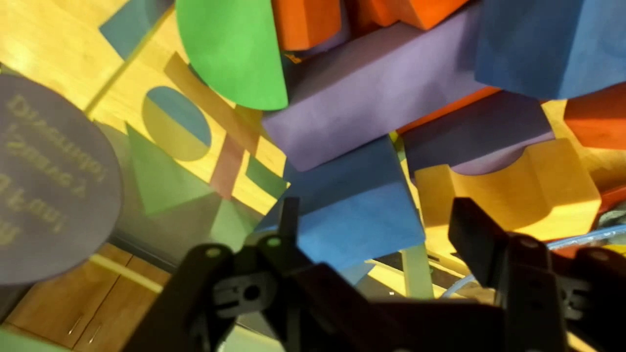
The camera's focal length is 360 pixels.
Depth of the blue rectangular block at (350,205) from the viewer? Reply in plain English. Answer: Estimated at 16.2 cm.
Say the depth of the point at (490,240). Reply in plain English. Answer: 13.0 cm.
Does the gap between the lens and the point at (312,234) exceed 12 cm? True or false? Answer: true
